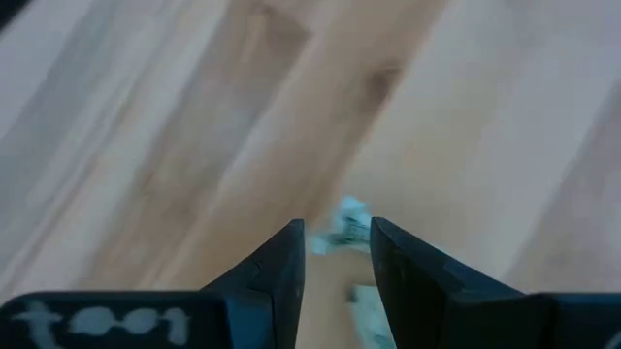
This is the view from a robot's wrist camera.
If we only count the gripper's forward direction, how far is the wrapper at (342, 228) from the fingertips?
26 millimeters.

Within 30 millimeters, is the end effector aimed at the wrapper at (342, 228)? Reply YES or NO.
YES.

